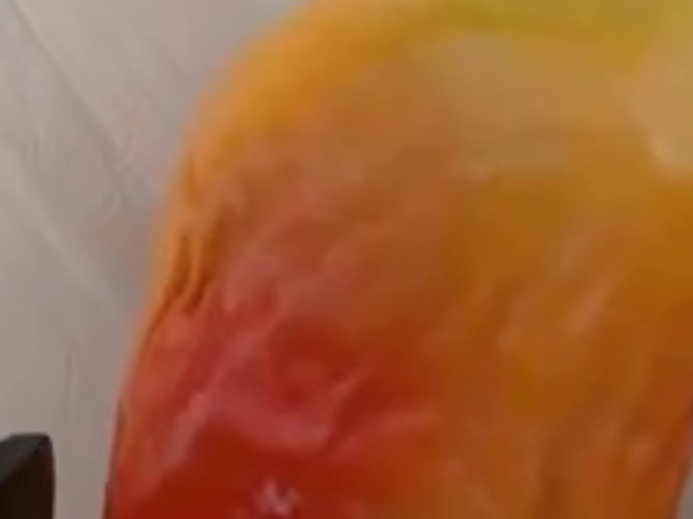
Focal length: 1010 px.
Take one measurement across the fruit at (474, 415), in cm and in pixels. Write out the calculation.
True span ≈ 4.9 cm
Opposite edges: (142, 335), (689, 467)
Span in pixels = √((689 - 142)² + (467 - 335)²) = 563 px
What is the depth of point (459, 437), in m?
0.079
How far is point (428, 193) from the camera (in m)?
0.076
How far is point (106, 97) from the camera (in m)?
0.123
